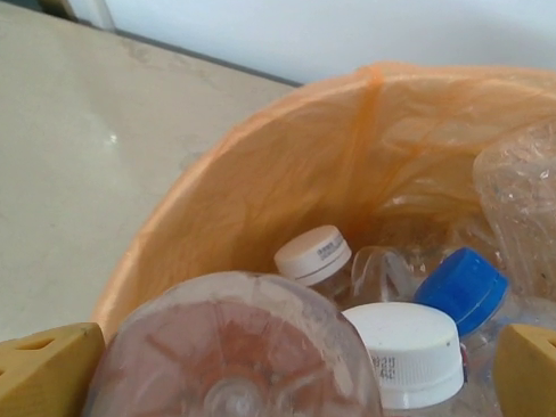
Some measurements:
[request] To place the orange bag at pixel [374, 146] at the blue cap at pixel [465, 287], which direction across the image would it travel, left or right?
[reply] right
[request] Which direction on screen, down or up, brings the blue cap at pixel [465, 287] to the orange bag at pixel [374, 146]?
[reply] up
